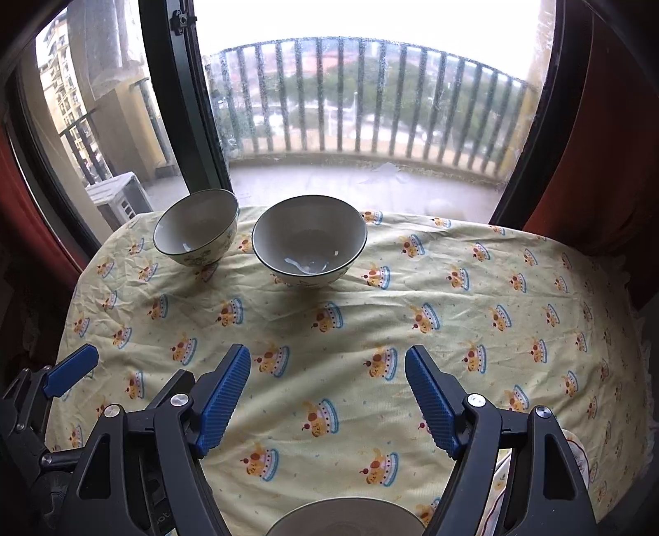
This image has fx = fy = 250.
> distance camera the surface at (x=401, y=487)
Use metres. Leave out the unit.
0.181
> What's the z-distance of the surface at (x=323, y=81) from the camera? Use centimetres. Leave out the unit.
37.6
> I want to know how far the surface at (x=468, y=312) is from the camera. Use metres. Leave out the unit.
0.289
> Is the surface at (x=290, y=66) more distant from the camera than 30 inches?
nope
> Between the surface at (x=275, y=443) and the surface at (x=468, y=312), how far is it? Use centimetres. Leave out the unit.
27.2
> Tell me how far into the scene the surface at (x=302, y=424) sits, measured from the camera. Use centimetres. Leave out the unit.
22.3
